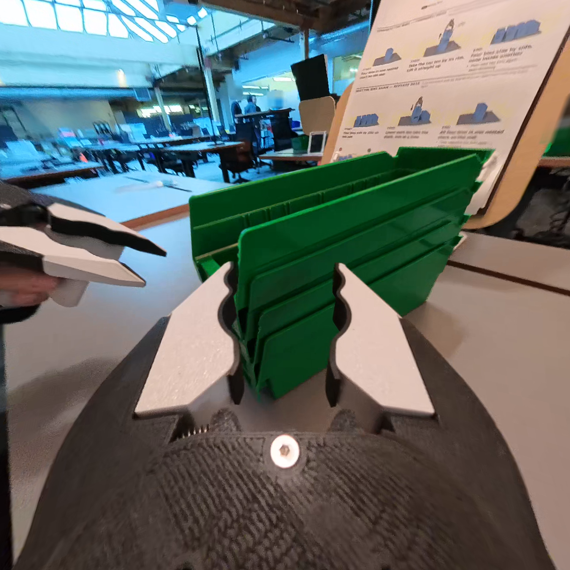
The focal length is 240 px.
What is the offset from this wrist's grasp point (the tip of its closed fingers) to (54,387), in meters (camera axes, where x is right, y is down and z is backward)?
(-0.264, 0.131, -0.121)

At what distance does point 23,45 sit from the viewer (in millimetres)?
4306

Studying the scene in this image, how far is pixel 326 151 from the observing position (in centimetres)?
50.7

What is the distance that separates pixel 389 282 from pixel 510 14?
1.378 ft

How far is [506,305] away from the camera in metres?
0.33

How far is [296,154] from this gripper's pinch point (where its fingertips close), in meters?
2.31

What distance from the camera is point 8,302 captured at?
213 mm

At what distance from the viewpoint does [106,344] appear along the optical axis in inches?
12.79

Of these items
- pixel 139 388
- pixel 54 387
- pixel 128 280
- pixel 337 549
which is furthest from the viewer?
pixel 54 387

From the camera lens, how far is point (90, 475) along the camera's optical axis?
0.05 meters

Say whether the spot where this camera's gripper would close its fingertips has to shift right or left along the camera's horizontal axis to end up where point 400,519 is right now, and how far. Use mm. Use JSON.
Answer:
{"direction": "right", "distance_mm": 20}

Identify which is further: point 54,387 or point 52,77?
point 52,77

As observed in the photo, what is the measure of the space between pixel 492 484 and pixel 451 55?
0.54 m

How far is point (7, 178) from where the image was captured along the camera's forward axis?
2.02 metres

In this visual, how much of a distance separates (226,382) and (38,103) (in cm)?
777.9

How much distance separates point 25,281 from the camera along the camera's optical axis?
194 mm

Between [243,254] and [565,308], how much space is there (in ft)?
1.45

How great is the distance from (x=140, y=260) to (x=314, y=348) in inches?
18.85

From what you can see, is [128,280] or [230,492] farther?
[128,280]

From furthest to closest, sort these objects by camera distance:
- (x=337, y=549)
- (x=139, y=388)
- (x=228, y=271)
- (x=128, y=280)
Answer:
(x=128, y=280), (x=228, y=271), (x=139, y=388), (x=337, y=549)

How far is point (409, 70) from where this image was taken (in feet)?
1.31

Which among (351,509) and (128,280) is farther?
(128,280)

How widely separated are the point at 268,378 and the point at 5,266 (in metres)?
0.23

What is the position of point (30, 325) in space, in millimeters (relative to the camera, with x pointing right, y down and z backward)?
(-394, 63, -370)

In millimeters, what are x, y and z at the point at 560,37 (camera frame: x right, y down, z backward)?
(336, -302, -292)

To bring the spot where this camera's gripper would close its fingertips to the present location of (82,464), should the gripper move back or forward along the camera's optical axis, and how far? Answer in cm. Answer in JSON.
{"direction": "back", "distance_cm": 10.2}

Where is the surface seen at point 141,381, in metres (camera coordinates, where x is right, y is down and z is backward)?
(-0.041, 0.027, -0.068)
